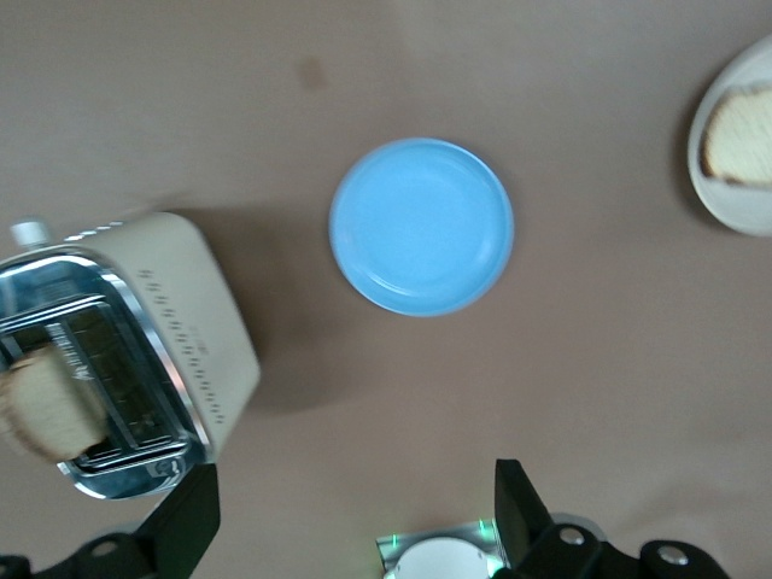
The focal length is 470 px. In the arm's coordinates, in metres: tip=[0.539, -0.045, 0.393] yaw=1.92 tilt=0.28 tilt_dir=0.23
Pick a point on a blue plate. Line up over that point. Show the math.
Blue plate: pixel (422, 223)
Going straight down, the gripper lands at: (391, 225)
Gap right in the image ≈ 0.036 m
Gap up in the image ≈ 0.002 m
Image right, in the arm's axes = (cos(yaw), sin(yaw)) = (cos(1.92), sin(1.92)) = (-0.342, 0.940)
Image up, in the arm's axes = (-sin(yaw), cos(yaw)) = (-0.940, -0.342)
Move = gap right × image right + gap up × image up = 0.036 × (-0.342, 0.940) + 0.002 × (-0.940, -0.342) = (-0.014, 0.033) m
Goal = tip + move = (0.539, -0.045) + (-0.014, 0.033) = (0.525, -0.012) m
Distance to move = √((-0.014)² + 0.033²) = 0.036 m
Already lined up (within 0.02 m)? 0.036 ≥ 0.02, so no
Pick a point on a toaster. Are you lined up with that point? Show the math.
Toaster: pixel (133, 300)
Going straight down, the gripper lands at: (391, 225)
Gap right in the image ≈ -0.211 m
Gap up in the image ≈ -0.021 m
Image right, in the arm's axes = (cos(yaw), sin(yaw)) = (cos(1.92), sin(1.92)) = (-0.342, 0.940)
Image up, in the arm's axes = (-sin(yaw), cos(yaw)) = (-0.940, -0.342)
Move = gap right × image right + gap up × image up = -0.211 × (-0.342, 0.940) + (-0.021) × (-0.940, -0.342) = (0.092, -0.191) m
Goal = tip + move = (0.539, -0.045) + (0.092, -0.191) = (0.631, -0.236) m
Distance to move = √(0.092² + (-0.191)²) = 0.212 m
Lined up (within 0.02 m)? 0.212 ≥ 0.02, so no
